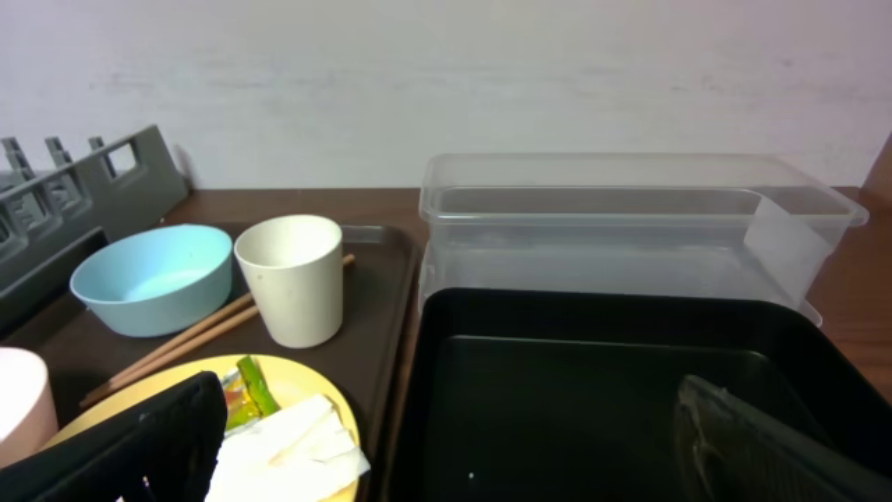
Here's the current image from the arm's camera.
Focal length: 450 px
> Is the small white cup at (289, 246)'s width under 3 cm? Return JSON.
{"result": false}
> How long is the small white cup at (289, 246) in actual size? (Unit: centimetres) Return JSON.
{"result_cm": 10.1}
